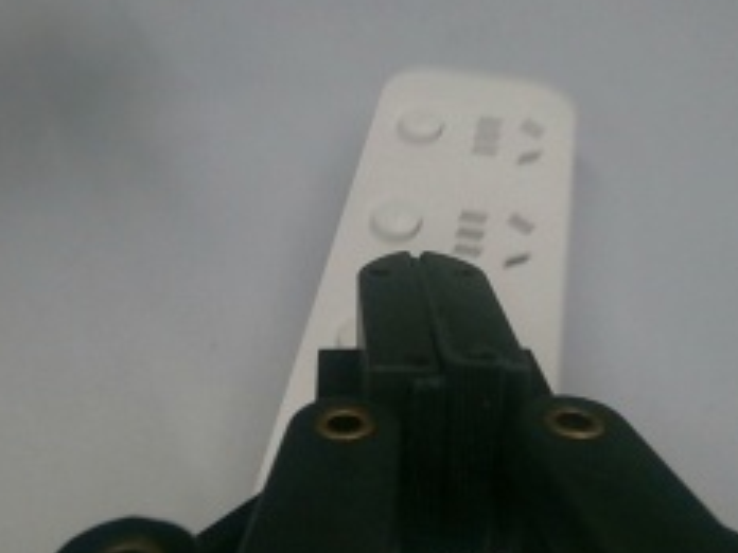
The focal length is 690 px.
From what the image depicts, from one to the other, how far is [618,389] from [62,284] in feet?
0.60

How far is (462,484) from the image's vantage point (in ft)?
0.26

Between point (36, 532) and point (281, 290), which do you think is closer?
point (36, 532)

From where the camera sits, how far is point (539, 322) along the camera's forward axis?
191 mm

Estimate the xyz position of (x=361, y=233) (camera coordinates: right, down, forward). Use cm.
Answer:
(-0.3, -1.3, 20.8)

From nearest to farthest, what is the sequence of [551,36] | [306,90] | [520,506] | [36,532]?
[520,506], [36,532], [306,90], [551,36]

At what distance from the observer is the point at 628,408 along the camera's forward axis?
21.1cm

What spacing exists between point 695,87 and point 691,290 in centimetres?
11.1

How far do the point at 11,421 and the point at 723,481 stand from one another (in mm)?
207

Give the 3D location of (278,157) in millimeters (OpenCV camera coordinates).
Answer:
(-36, -47, 270)

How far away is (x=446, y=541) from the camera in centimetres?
8.0

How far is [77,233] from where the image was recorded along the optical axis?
244 mm

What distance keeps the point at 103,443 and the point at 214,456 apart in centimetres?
3.3

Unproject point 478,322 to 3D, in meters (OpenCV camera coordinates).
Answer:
(0.014, 0.006, 0.087)

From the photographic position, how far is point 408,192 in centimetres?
21.7

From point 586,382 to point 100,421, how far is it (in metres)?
0.15

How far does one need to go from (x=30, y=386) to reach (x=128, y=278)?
0.05 metres

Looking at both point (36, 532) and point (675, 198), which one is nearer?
point (36, 532)

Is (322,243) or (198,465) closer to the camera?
(198,465)

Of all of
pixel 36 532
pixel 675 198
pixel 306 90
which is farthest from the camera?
pixel 306 90

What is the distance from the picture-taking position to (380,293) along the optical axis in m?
0.10

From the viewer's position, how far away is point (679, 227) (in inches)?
9.96

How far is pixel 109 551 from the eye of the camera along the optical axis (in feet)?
0.19
